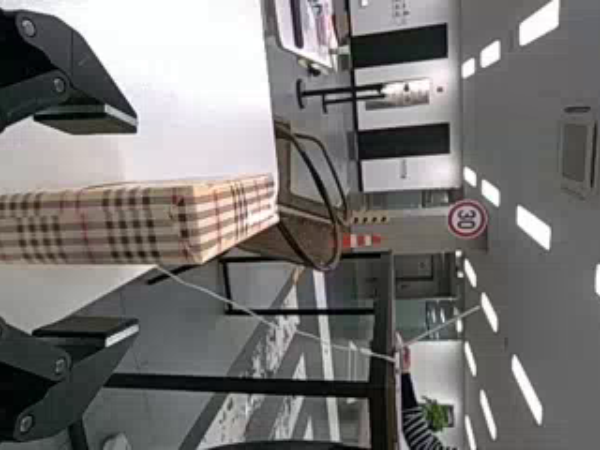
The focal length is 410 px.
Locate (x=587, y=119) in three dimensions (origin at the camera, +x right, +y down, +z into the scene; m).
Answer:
(2.523, -0.930, 3.463)

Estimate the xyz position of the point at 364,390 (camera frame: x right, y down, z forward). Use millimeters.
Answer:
(151, 387, 944)

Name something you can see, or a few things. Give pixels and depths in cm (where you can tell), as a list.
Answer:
- table (180, 83): 39.3 cm
- plaid box (81, 231)

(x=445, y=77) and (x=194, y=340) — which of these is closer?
(x=194, y=340)

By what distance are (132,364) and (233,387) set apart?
83.7 cm

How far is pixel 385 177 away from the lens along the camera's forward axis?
9.648m

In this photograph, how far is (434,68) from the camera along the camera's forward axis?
8.911 meters

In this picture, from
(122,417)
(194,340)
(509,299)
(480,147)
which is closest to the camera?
(122,417)

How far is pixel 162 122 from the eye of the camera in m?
0.362

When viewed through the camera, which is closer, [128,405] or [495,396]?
[128,405]

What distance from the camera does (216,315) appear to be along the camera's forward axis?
2366 millimetres

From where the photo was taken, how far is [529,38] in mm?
4757

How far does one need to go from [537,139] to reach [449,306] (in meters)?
5.599

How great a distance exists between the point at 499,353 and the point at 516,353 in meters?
0.874

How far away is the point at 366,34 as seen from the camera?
9.119m

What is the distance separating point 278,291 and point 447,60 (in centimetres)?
764.2

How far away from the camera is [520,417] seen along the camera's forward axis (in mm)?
5758

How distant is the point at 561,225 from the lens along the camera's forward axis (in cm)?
416.5
